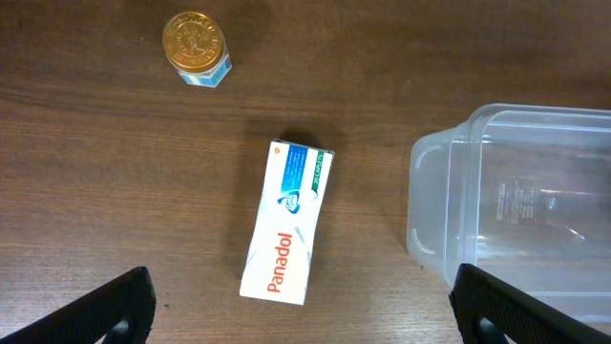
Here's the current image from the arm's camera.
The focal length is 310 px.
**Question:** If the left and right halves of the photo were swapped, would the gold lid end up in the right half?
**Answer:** yes

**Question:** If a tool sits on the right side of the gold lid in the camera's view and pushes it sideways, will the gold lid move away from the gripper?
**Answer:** yes

